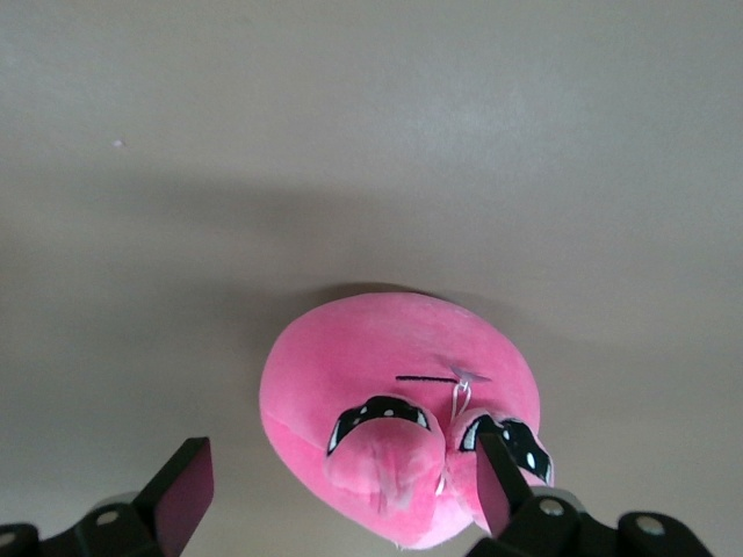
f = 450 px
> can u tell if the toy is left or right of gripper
right
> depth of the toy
about 217 mm
